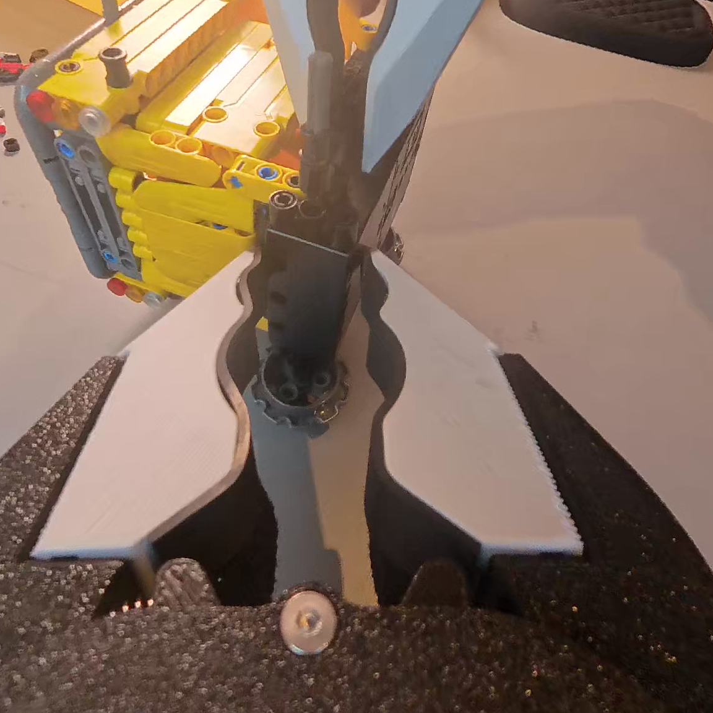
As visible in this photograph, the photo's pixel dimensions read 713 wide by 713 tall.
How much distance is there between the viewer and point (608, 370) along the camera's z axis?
0.240m

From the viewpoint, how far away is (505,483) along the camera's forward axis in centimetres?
7.5

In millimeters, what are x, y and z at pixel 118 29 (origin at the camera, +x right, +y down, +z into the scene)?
(-73, -100, 137)

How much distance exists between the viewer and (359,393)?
0.213m

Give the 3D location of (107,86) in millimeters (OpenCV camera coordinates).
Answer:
(-67, -73, 123)

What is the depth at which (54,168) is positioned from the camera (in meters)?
0.140

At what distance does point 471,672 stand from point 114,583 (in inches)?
1.60

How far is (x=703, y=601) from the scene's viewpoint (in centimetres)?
6.4

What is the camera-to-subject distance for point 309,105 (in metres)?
0.115

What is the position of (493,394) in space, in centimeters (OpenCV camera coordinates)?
(2.3, 0.6, 9.0)

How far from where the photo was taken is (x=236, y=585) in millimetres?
169

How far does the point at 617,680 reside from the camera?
54 millimetres

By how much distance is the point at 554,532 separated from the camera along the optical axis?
0.070m
